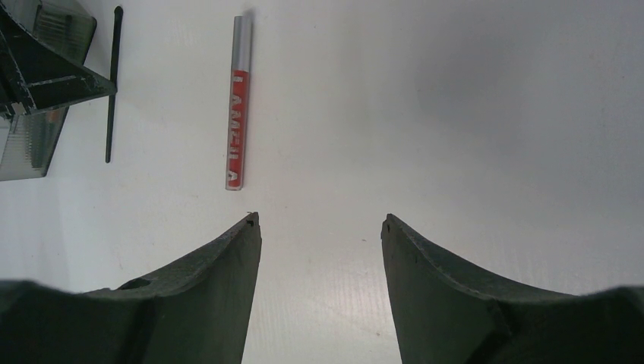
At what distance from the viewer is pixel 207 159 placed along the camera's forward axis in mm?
286

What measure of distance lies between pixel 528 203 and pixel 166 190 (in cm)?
30.0

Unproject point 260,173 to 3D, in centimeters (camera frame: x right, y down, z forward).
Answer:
(-5.0, -0.7, 25.8)

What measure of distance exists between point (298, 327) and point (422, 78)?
19.9cm

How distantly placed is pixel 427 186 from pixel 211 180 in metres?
0.18

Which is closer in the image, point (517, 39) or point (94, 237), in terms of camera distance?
point (517, 39)

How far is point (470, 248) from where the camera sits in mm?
186

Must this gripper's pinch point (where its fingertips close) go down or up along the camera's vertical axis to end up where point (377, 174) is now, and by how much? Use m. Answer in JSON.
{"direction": "up", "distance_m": 0.022}

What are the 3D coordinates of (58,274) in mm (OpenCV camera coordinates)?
(-373, 129, 454)

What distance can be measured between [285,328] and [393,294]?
165 millimetres

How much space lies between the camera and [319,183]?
232mm

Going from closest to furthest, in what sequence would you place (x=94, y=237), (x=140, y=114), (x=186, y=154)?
(x=186, y=154)
(x=140, y=114)
(x=94, y=237)

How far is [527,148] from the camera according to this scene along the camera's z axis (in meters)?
0.17

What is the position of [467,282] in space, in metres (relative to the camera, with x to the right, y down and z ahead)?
(0.033, 0.023, 0.075)

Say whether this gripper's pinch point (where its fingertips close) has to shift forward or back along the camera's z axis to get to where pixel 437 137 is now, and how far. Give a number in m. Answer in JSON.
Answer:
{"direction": "forward", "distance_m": 0.041}

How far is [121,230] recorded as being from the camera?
365 mm

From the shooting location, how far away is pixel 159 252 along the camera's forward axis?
1.092 ft

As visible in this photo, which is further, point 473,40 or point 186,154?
point 186,154

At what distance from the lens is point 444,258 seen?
0.307ft

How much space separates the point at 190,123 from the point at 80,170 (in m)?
0.21

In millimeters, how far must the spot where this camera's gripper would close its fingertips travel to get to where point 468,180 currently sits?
91

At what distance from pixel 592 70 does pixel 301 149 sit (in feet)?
0.56

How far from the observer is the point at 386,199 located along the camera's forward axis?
8.22 inches

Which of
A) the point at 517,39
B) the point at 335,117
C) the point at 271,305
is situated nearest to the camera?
the point at 517,39

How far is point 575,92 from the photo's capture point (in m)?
0.16

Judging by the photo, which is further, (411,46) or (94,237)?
(94,237)

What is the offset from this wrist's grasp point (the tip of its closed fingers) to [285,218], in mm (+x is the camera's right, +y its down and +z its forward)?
(-29, 10, 100)
